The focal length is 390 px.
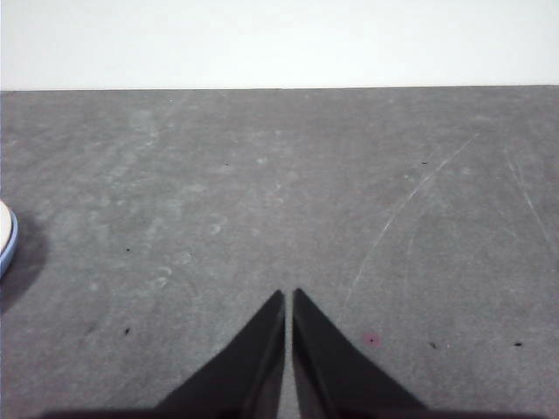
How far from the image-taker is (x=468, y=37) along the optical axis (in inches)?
25.23

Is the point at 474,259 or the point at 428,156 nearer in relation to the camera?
the point at 474,259

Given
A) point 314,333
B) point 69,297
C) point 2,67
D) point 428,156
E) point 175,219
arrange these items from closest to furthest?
1. point 314,333
2. point 69,297
3. point 175,219
4. point 428,156
5. point 2,67

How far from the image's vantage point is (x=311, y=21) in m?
0.632

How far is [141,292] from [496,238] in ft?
0.949

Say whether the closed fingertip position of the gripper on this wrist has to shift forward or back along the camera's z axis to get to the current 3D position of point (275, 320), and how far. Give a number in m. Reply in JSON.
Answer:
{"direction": "back", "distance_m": 0.024}

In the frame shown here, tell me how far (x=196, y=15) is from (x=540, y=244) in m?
0.574

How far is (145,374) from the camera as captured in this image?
232mm

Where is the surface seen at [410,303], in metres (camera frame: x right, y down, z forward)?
(0.086, 0.067, 0.276)

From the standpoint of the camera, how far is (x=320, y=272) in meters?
0.303

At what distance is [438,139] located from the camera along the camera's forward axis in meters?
0.506

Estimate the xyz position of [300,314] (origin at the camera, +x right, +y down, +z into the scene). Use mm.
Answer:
(4, 28, 103)

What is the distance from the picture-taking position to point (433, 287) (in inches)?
11.37

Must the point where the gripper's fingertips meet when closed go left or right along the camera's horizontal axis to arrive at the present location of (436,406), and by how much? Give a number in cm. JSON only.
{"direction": "right", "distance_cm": 8.0}

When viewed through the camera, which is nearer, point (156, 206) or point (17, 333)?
point (17, 333)

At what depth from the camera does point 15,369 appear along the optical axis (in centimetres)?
23.5

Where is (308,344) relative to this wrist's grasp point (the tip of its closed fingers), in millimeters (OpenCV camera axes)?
(4, 1, -35)

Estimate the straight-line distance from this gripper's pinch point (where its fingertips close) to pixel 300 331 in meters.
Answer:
0.027

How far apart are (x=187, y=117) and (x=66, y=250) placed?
0.311 meters

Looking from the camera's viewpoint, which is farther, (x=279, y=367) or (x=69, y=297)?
(x=69, y=297)

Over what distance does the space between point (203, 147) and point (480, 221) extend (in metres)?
0.324

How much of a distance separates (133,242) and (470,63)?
24.03 inches

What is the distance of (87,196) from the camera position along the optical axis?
15.78 inches

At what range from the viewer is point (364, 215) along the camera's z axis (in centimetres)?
36.8

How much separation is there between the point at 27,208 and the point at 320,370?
40.2cm

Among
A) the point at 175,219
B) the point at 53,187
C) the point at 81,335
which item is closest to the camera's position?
the point at 81,335

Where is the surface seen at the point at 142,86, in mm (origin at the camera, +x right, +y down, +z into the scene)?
(-252, -214, 694)
